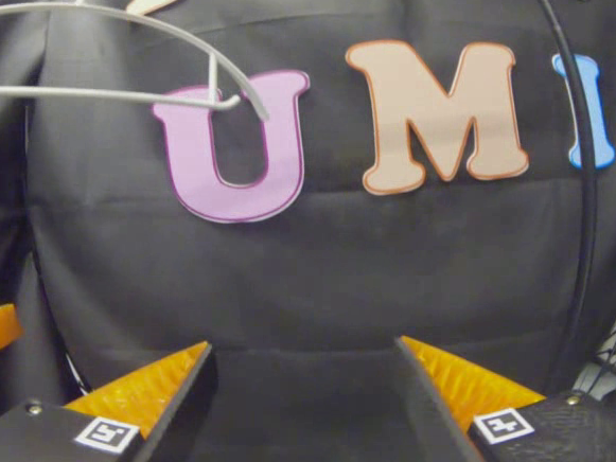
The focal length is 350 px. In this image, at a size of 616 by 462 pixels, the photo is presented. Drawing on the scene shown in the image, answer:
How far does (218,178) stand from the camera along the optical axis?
594 millimetres

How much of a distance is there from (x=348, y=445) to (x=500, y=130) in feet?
2.842

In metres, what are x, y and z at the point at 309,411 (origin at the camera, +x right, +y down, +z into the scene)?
(0.005, 0.457, 0.652)

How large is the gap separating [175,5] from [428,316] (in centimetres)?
90.1

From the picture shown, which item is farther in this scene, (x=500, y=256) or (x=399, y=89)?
(x=500, y=256)

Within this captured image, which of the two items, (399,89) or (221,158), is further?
(221,158)

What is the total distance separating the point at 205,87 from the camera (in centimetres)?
56.9

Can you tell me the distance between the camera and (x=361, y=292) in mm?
611

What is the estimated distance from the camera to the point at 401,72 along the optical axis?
0.521 metres

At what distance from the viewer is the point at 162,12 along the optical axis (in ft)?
1.751

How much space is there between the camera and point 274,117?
1.852 ft

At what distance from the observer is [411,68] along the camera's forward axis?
1.702 ft

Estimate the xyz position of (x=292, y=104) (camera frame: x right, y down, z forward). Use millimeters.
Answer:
(-27, -252, 556)

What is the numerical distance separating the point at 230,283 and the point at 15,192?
511 mm

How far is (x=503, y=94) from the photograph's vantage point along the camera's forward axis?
526 millimetres

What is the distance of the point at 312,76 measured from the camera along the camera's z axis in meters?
0.546

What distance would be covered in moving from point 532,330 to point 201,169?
0.791 m

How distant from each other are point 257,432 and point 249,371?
223 mm

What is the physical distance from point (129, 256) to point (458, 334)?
677 millimetres

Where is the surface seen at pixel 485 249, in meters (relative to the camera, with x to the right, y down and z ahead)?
(0.339, 0.045, 0.585)

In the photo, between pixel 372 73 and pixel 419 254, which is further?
pixel 419 254
